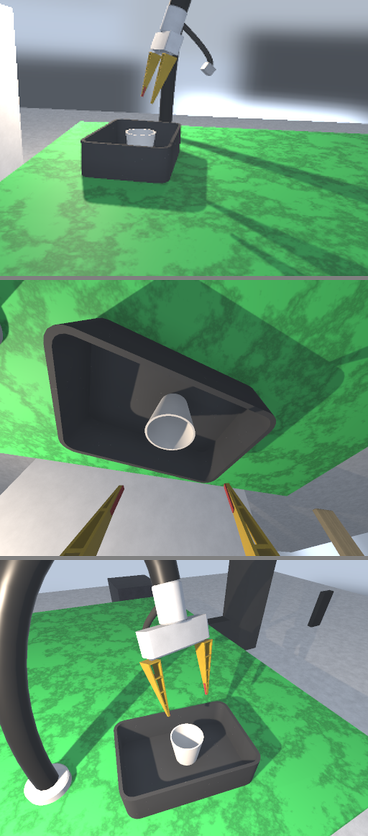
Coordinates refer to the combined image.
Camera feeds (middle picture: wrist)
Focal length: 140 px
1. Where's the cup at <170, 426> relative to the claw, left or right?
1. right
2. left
2
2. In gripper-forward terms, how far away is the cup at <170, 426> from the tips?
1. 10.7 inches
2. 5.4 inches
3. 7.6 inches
2
